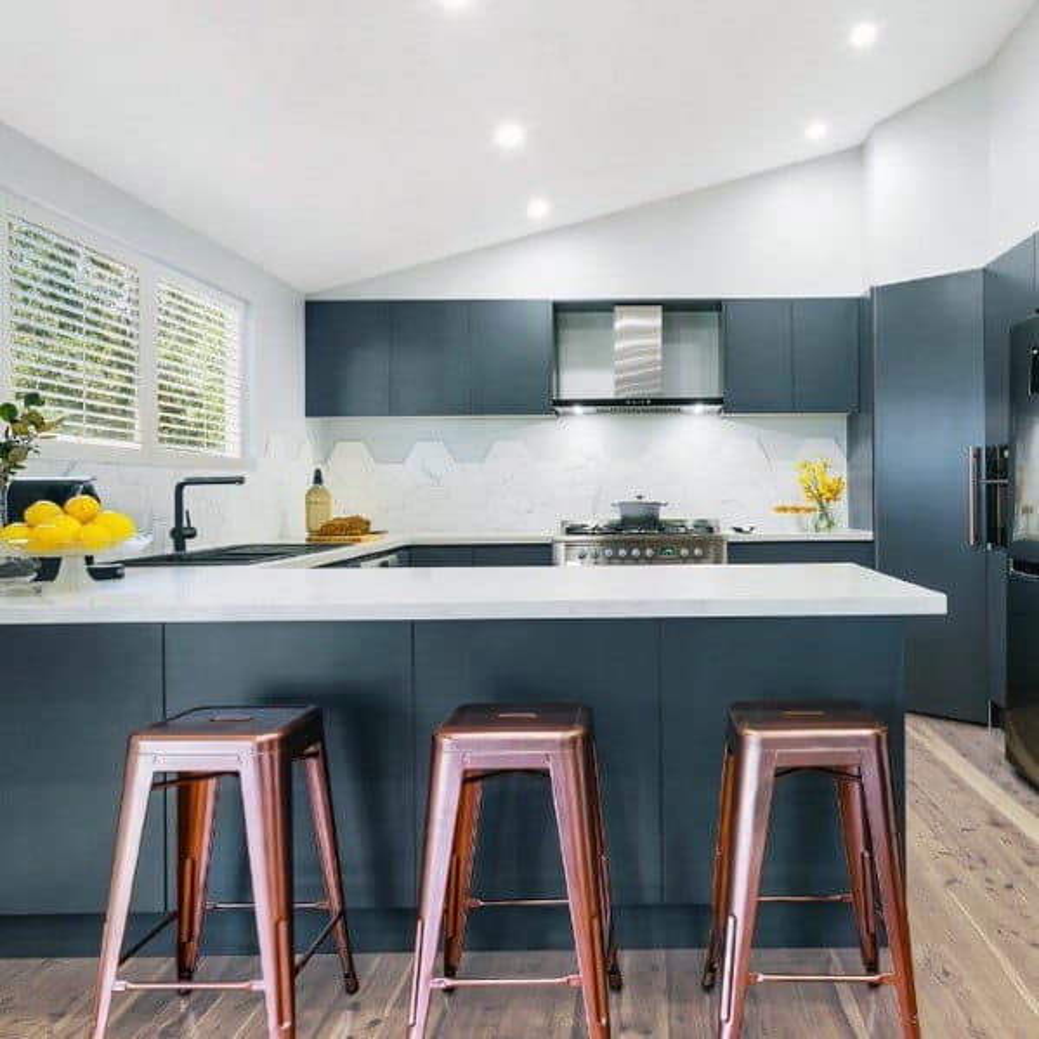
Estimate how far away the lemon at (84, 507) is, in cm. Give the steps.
Opposite edges: (63, 509), (101, 509)
True size ≈ 9.1 cm
Apparent size = 101 − 63 = 38 px
Focal length ≈ 950 px
Distance from the camera = focal length × true size / apparent size = 950 × 9.1 / 38 = 227.5 cm
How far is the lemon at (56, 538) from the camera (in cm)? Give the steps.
Opposite edges: (27, 545), (79, 529)
True size ≈ 12.3 cm
Apparent size = √((79 − 27)² + (545 − 529)²) = 54 px
Distance from the camera = focal length × true size / apparent size = 950 × 12.3 / 54 = 216.4 cm
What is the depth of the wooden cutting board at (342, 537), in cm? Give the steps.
Opposite edges: (306, 540), (385, 536)
True size ≈ 39.2 cm
Apparent size = √((385 − 306)² + (540 − 536)²) = 79 px
Distance from the camera = focal length × true size / apparent size = 950 × 39.2 / 79 = 471.4 cm
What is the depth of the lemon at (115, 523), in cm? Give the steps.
Opposite edges: (97, 512), (133, 537)
True size ≈ 10.3 cm
Apparent size = √((133 − 97)² + (537 − 512)²) = 44 px
Distance from the camera = focal length × true size / apparent size = 950 × 10.3 / 44 = 222.4 cm
